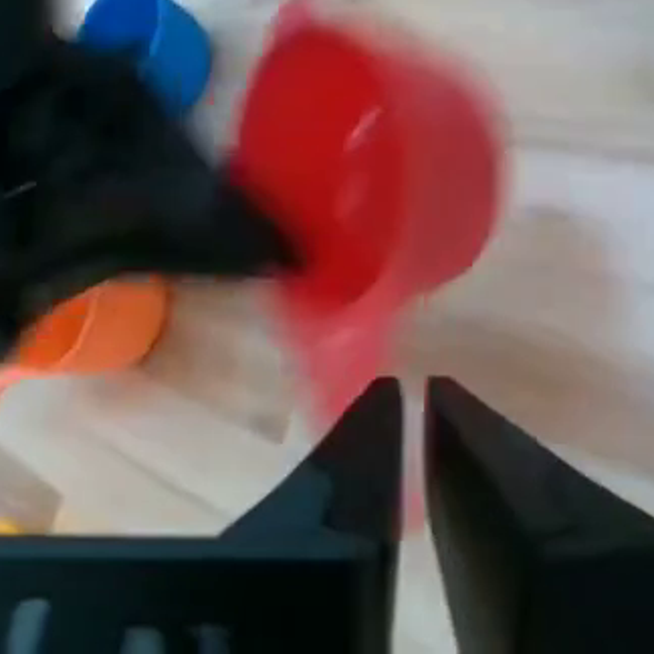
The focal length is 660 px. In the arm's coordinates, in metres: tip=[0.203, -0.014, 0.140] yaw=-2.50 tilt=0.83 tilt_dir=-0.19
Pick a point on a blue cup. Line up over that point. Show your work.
Blue cup: at (138, 25)
Where the gripper would land: (633, 426)
Gap right in the picture ≈ -0.250 m
Gap up in the picture ≈ 0.235 m
Picture right, in the arm's axes = (cos(yaw), sin(yaw)) = (cos(-2.50), sin(-2.50)) = (-0.801, -0.598)
Picture up, in the arm's axes = (-sin(yaw), cos(yaw)) = (0.598, -0.801)
Move = gap right × picture right + gap up × picture up = -0.250 × (-0.801, -0.598) + 0.235 × (0.598, -0.801) = (0.341, -0.039) m
Goal = tip + move = (0.203, -0.014) + (0.341, -0.039) = (0.544, -0.053) m
Distance to move = √(0.341² + (-0.039)²) = 0.343 m
Lined up already (within 0.02 m)? 0.343 ≥ 0.02, so no
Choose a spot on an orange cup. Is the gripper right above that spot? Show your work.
Orange cup: at (97, 332)
Where the gripper would land: (633, 426)
Gap right in the picture ≈ -0.249 m
Gap up in the picture ≈ 0.049 m
Picture right, in the arm's axes = (cos(yaw), sin(yaw)) = (cos(-2.50), sin(-2.50)) = (-0.801, -0.598)
Picture up, in the arm's axes = (-sin(yaw), cos(yaw)) = (0.598, -0.801)
Move = gap right × picture right + gap up × picture up = -0.249 × (-0.801, -0.598) + 0.049 × (0.598, -0.801) = (0.229, 0.110) m
Goal = tip + move = (0.203, -0.014) + (0.229, 0.110) = (0.432, 0.096) m
Distance to move = √(0.229² + 0.110²) = 0.254 m
Lined up (within 0.02 m)? 0.254 ≥ 0.02, so no
